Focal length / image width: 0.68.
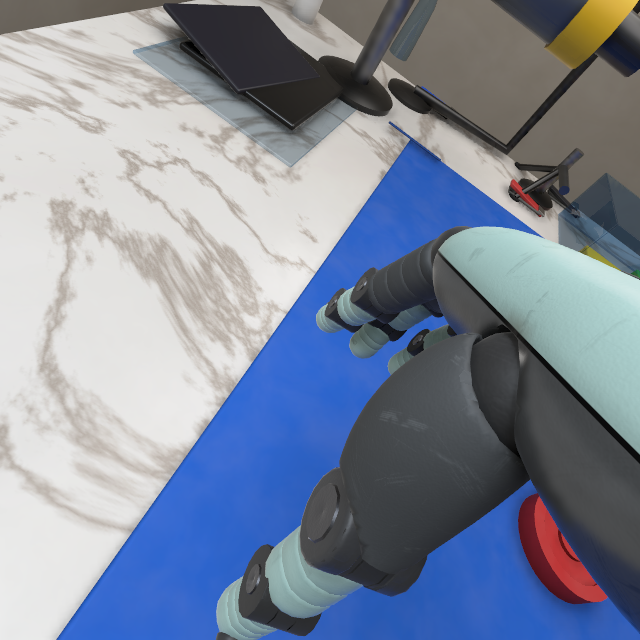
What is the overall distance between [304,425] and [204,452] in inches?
3.83

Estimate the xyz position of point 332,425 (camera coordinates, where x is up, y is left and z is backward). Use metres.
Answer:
(-0.102, -0.012, -0.430)

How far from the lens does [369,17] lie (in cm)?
234.5

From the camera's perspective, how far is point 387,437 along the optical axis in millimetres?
80

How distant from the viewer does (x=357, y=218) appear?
65.3 centimetres

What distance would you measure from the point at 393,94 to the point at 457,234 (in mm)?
1040

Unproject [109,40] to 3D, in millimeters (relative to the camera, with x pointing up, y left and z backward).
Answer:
(400, 301, -636)

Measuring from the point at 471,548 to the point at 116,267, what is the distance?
434 mm

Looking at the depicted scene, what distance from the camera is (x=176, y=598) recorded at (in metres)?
0.297

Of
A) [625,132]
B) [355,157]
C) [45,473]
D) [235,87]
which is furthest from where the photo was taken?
[625,132]

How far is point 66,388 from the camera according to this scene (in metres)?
0.347

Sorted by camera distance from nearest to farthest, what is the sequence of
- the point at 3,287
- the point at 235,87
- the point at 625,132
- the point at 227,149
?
1. the point at 3,287
2. the point at 227,149
3. the point at 235,87
4. the point at 625,132

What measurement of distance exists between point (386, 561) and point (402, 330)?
121mm

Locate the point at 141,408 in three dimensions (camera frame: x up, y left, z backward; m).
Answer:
(-0.073, 0.147, -0.365)

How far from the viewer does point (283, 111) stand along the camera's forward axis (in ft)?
2.340

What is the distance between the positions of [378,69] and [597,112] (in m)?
1.758

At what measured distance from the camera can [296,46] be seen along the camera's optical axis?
0.883m

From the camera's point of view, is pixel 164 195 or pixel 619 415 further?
pixel 164 195

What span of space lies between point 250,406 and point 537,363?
0.357m

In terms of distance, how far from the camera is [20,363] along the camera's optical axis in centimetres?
34.3

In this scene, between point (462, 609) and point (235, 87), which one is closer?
point (462, 609)

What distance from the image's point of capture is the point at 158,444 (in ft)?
1.165

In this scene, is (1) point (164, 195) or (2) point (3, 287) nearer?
(2) point (3, 287)
